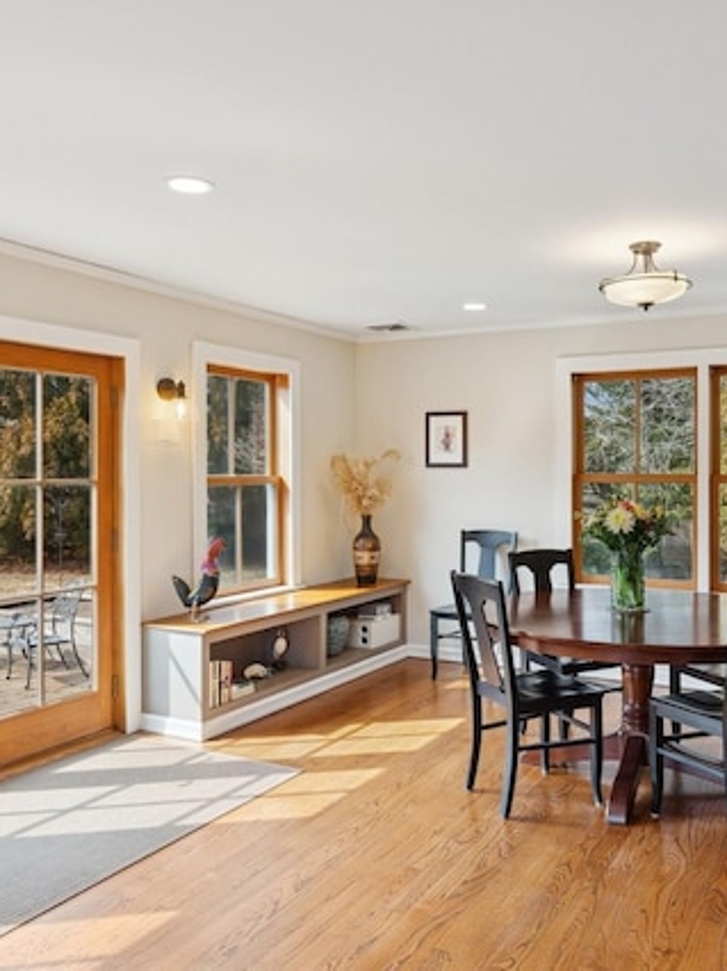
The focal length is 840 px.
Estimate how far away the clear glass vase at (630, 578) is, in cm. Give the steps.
Edge pixels: (628, 552), (628, 612)
Real size ≈ 27.5 cm
Size in pixels = 612 − 552 = 60 px
Distance from the camera = focal length × real size ÷ size in pixels = 840 × 27.5 ÷ 60 = 385.0 cm
